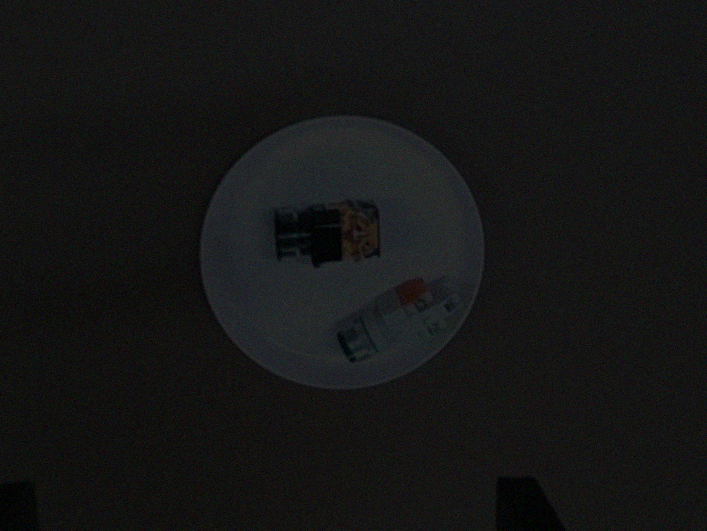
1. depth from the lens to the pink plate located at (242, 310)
The distance between the lens and the pink plate located at (242, 310) is 20.6 inches.
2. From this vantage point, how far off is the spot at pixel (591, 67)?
Seen from the camera, the spot at pixel (591, 67) lies at a depth of 19.7 inches.
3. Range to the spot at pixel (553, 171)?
In camera coordinates, the spot at pixel (553, 171) has a depth of 20.4 inches.
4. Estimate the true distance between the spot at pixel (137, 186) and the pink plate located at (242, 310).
The distance separating the spot at pixel (137, 186) and the pink plate located at (242, 310) is roughly 4.2 inches.
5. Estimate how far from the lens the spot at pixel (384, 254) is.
The picture puts the spot at pixel (384, 254) at a depth of 20.6 inches.
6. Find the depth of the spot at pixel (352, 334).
The z-distance from the camera to the spot at pixel (352, 334) is 20.4 inches.
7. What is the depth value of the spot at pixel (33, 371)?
Along the camera's viewing axis, the spot at pixel (33, 371) is 21.0 inches out.
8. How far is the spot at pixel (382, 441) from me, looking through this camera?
The camera is separated from the spot at pixel (382, 441) by 22.3 inches.
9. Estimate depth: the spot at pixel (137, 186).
The estimated depth of the spot at pixel (137, 186) from the camera is 19.7 inches.
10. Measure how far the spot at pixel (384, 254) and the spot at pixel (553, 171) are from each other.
As the crow flies, the spot at pixel (384, 254) to the spot at pixel (553, 171) is 4.9 inches.
